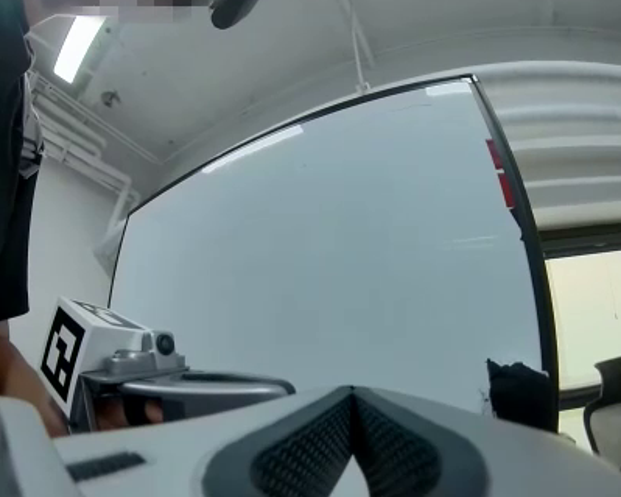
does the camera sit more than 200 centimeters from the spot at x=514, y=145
nope
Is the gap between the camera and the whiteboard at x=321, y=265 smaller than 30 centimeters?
nope
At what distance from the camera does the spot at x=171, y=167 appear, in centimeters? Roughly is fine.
I'd say 319 centimeters.
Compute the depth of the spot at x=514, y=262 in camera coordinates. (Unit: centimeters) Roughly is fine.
It's roughly 22 centimeters from the lens.
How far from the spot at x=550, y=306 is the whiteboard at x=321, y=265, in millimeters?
Somewhere around 324 millimeters.
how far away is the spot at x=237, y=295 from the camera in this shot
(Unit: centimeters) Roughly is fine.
Looks like 45 centimeters.
